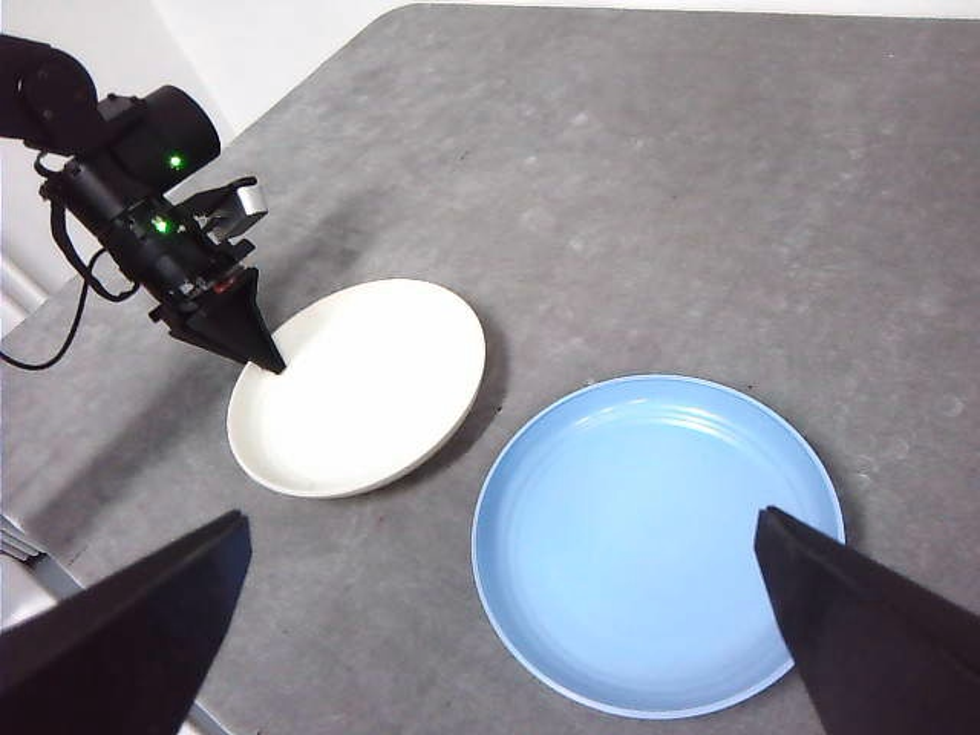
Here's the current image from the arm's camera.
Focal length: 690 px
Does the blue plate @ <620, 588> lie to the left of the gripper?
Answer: No
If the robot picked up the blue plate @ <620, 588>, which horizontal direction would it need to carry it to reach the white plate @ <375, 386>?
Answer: left
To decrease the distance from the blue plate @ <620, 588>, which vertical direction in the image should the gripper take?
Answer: down
